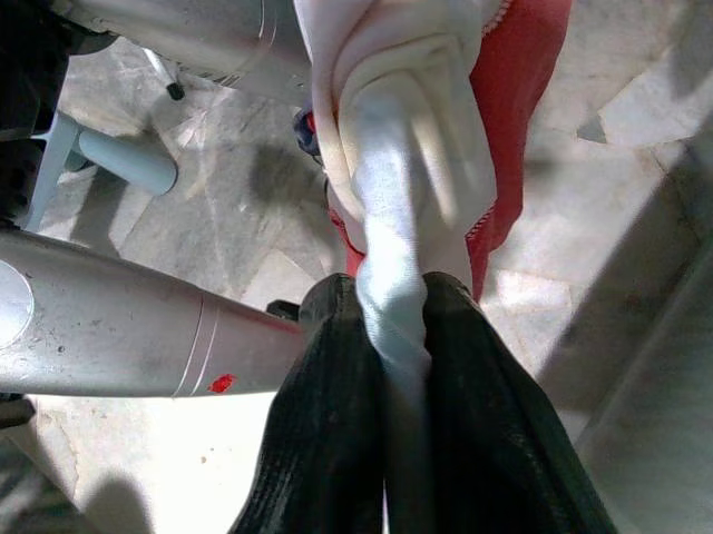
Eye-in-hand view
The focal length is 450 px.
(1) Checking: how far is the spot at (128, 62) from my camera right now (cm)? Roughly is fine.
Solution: 101 centimeters
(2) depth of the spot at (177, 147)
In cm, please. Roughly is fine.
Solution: 94 centimeters
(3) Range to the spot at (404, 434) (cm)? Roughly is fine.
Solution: 6 centimeters
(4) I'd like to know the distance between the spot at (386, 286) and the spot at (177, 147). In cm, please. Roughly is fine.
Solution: 98 centimeters
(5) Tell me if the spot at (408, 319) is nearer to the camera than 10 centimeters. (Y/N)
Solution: Y
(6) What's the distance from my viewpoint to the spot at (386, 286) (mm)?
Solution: 68 millimeters
